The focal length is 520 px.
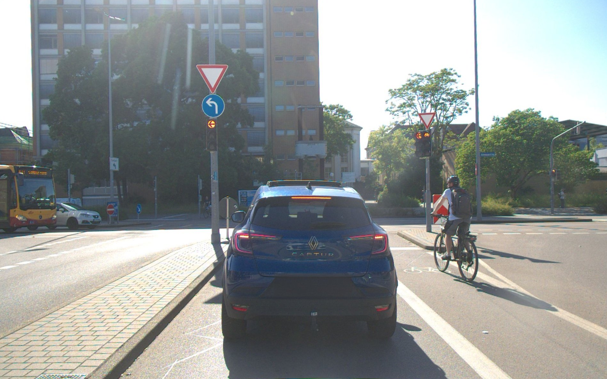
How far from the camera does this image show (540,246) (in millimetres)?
13640

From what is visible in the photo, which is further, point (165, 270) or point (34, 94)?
point (34, 94)

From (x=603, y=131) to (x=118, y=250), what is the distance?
76373 mm

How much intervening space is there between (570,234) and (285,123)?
6549 cm

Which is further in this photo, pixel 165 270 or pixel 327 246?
pixel 165 270

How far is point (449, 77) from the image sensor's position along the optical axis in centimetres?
6550

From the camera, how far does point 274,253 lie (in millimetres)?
4860

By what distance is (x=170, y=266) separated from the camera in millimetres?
9478

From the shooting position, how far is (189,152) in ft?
172

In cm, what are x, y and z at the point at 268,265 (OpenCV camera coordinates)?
(-33, 68, 487)

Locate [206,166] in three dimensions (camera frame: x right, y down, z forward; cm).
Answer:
(-979, -220, 5237)

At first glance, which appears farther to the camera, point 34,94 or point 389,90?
point 34,94

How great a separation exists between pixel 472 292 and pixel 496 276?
1.82 meters

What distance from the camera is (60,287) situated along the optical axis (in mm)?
8403

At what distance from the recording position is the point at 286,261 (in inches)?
191

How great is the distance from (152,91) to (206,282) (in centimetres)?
4453

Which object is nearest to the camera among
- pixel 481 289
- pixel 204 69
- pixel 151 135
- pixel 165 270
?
pixel 481 289

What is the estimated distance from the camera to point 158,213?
166ft

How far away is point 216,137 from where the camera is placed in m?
53.1

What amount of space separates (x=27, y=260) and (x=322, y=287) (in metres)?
10.1

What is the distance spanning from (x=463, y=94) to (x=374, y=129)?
47.6 feet

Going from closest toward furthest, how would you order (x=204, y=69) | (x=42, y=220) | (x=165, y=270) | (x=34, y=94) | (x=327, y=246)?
(x=327, y=246) → (x=165, y=270) → (x=204, y=69) → (x=42, y=220) → (x=34, y=94)

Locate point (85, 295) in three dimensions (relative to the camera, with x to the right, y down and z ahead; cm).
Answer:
(-290, 135, 692)
